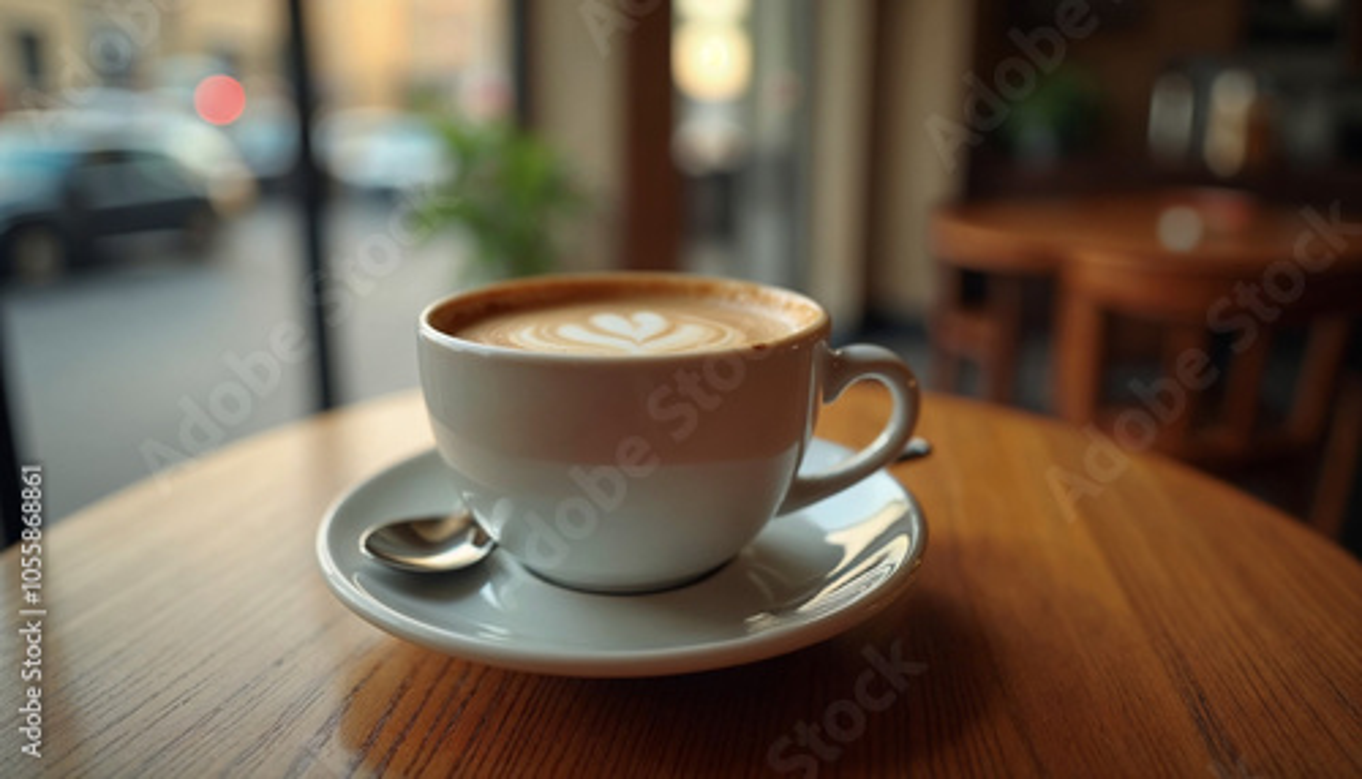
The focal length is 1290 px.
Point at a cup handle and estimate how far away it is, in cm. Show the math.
Location: (883, 442)
Opposite edges: (802, 507), (892, 352)
Size in the image = sqrt((892 - 802)**2 + (507 - 352)**2) = 179 px
Physical size ~ 4.8 cm
Depth = focal length * physical size / size in the image = 1290 * 4.8 / 179 = 34.6 cm
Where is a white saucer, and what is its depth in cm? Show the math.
Location: (633, 627)
Opposite edges: (333, 589), (916, 567)
Size in the image = sqrt((916 - 333)**2 + (589 - 567)**2) = 583 px
Physical size ~ 14.4 cm
Depth = focal length * physical size / size in the image = 1290 * 14.4 / 583 = 31.9 cm
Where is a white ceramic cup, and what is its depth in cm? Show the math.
Location: (644, 437)
Opposite edges: (437, 442), (911, 426)
Size in the image = sqrt((911 - 437)**2 + (442 - 426)**2) = 474 px
Physical size ~ 11.4 cm
Depth = focal length * physical size / size in the image = 1290 * 11.4 / 474 = 31.0 cm
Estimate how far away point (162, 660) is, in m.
0.313
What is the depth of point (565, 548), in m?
0.315
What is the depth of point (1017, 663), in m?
0.312
